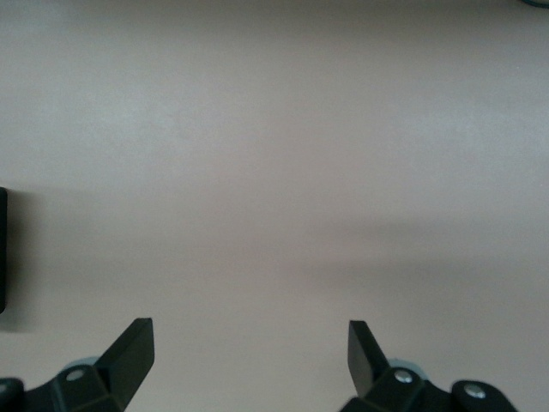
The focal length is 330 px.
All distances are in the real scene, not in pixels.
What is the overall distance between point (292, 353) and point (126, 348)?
0.52 m

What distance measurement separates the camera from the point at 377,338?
0.58 meters

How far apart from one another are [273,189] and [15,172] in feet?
1.43

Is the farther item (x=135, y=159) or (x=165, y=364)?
(x=165, y=364)

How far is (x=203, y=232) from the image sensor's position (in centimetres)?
56.3

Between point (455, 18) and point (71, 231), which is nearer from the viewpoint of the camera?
point (455, 18)

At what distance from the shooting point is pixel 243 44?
1.720 ft

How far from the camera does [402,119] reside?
53.5cm

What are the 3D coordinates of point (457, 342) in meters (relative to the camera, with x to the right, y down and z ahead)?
(0.320, 0.238, 0.582)

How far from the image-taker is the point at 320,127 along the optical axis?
0.54 meters

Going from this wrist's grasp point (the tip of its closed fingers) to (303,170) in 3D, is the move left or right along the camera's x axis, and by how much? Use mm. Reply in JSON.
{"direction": "right", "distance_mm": 54}

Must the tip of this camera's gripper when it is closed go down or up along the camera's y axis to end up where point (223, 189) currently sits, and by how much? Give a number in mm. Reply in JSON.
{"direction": "up", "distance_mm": 90}

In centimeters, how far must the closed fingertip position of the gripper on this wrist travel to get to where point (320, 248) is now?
40.9

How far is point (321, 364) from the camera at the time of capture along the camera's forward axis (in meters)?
0.59

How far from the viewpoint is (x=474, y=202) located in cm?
55.1

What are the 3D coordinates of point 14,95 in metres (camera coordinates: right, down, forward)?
(-0.430, -0.183, 0.538)

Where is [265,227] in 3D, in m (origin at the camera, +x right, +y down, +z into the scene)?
(-0.019, 0.033, 0.560)

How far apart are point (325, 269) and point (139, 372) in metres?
0.46

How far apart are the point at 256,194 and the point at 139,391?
42.1 centimetres

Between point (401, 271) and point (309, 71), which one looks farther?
point (401, 271)

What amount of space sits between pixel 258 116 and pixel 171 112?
141 millimetres

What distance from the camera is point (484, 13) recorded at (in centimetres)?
51.3

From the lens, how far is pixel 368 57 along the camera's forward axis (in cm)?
52.4

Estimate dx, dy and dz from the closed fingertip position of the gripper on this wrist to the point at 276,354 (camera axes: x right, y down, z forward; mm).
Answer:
(11, 203, 425)

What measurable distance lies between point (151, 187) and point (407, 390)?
1.730 feet
